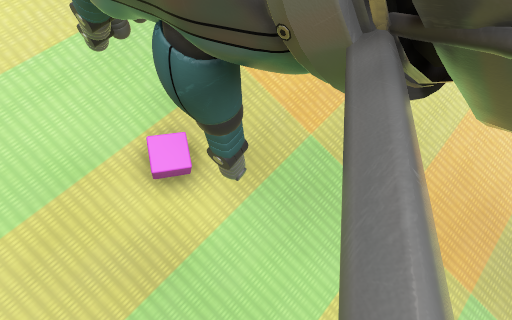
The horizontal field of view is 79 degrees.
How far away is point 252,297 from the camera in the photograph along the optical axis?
301 mm

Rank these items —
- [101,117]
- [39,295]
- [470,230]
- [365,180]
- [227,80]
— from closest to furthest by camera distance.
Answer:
1. [365,180]
2. [227,80]
3. [39,295]
4. [101,117]
5. [470,230]

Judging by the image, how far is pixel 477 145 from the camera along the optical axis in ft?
1.42

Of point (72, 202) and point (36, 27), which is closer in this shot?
point (72, 202)

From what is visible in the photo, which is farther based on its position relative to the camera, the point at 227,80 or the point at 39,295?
the point at 39,295

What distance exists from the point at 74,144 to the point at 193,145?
0.11 meters

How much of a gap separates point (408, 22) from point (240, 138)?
0.12 m

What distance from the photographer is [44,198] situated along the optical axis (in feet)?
0.93

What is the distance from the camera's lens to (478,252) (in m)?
0.38

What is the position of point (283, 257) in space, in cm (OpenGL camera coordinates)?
(2.8, -10.0, -32.0)

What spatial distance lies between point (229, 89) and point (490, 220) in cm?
43.1

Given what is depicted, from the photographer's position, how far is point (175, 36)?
0.312 ft

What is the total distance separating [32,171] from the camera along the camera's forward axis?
289mm

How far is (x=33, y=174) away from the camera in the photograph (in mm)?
288

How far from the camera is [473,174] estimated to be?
1.358 feet

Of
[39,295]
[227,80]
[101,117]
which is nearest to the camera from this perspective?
[227,80]

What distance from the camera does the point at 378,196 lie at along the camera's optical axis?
3.0cm

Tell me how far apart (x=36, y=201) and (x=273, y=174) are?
0.747ft

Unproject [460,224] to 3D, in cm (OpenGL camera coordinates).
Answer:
(25.2, -8.0, -38.5)

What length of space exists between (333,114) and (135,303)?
0.30 meters

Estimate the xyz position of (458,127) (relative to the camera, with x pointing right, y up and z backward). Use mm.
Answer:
(281, 45, -433)

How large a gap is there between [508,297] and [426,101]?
260 millimetres

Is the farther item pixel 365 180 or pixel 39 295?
pixel 39 295
